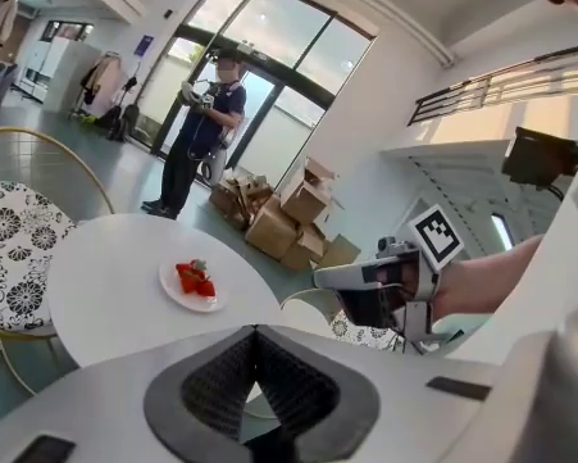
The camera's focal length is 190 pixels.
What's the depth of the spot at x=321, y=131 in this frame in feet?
10.5
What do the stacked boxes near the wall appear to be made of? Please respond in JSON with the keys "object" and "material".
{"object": "stacked boxes", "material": "cardboard"}
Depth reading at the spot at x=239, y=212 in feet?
9.3
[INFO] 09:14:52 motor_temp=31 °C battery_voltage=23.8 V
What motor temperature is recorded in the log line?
31 °C
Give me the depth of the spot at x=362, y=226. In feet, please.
12.3
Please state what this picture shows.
The picture shows a tilted, wide-angle view of a room in which a gripper faces a round white table with a plate of red items, while a person stands in the background.
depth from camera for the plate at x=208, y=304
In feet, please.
1.1
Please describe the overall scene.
The photograph shows a bright indoor space with white walls, large windows and a round white table holding a plate of red items. A person in dark clothing stands in the background near a pile of boxes. On the right, an arm extends into view with a device bearing a black-and-white square marker.
